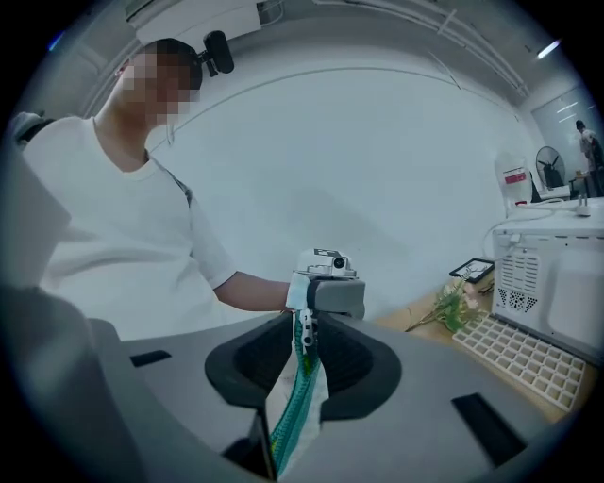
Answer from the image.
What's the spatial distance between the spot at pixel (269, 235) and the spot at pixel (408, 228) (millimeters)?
679 millimetres
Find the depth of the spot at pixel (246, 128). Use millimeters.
646 millimetres
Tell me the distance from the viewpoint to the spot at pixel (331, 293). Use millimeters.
121 millimetres
